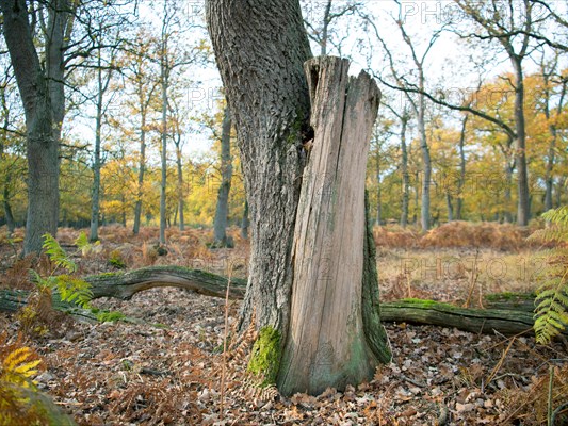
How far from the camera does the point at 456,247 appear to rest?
1247cm

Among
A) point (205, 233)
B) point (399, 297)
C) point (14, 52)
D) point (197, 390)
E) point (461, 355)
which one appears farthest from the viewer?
point (205, 233)

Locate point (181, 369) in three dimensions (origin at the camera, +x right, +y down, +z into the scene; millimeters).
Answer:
(-818, 1250, 2980)

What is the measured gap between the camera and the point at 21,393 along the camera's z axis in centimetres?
137

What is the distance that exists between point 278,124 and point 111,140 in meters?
19.1

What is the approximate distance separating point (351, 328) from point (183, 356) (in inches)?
55.7

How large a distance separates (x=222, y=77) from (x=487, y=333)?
11.3 ft

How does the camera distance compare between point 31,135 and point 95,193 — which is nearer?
point 31,135

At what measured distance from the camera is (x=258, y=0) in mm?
3048

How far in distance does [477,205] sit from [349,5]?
21.0 m

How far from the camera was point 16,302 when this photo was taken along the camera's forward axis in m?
4.67

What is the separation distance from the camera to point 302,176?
116 inches

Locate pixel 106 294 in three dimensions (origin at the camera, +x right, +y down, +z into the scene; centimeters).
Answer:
(-240, 110, 505)

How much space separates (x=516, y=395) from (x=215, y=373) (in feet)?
6.57

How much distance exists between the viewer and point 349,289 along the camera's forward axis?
284 cm

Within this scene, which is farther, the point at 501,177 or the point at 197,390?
the point at 501,177

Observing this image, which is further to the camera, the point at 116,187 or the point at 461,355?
the point at 116,187

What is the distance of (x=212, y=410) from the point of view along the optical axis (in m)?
2.52

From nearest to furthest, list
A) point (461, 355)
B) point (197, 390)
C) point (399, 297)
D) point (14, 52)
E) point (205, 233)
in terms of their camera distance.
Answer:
point (197, 390)
point (461, 355)
point (399, 297)
point (14, 52)
point (205, 233)

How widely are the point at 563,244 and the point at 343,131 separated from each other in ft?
22.0

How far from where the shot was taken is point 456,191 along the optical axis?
22536 mm

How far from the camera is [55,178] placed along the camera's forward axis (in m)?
7.83

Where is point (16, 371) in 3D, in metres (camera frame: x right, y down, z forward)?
(-1.14, 0.68, 1.60)
